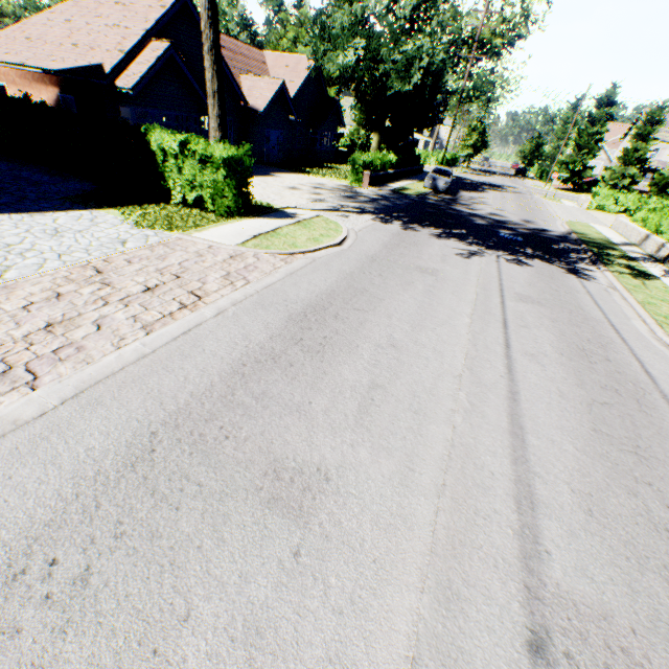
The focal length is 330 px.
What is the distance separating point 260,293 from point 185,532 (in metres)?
4.88

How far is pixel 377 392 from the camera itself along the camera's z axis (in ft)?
16.3

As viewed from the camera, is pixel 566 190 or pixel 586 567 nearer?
pixel 586 567

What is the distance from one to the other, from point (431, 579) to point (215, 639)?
1798 mm

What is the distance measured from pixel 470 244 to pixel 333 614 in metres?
13.5

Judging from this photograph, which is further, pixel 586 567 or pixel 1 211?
pixel 1 211

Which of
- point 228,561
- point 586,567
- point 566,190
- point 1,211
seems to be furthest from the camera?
point 566,190

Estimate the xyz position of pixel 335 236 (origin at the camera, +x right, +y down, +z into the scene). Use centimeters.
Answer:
(2, -328, 1121)

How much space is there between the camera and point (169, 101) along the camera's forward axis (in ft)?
56.1

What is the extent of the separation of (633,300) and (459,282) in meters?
5.59

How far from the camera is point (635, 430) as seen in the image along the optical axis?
16.7 ft

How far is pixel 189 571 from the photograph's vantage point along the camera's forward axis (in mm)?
2742

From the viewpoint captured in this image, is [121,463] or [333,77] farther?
[333,77]

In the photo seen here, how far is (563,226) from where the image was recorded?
2061 centimetres

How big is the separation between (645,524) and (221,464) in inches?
187

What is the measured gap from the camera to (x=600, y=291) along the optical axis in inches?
426

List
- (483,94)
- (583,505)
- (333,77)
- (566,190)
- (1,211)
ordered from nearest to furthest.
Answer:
1. (583,505)
2. (1,211)
3. (483,94)
4. (333,77)
5. (566,190)

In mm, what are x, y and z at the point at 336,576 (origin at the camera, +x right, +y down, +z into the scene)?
(13, 2076, 2869)

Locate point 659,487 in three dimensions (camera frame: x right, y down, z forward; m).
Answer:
(4.08, 1.93, 4.21)

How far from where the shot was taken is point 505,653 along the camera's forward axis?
2596mm

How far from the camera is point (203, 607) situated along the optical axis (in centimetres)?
256

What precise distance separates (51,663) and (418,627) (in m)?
2.57

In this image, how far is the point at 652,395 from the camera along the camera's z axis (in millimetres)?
5980
